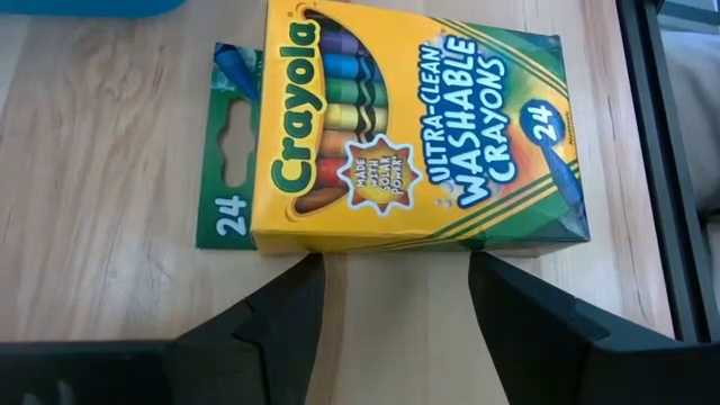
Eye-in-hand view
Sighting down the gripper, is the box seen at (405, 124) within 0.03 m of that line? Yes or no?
no

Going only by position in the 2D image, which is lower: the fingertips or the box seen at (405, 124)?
the fingertips

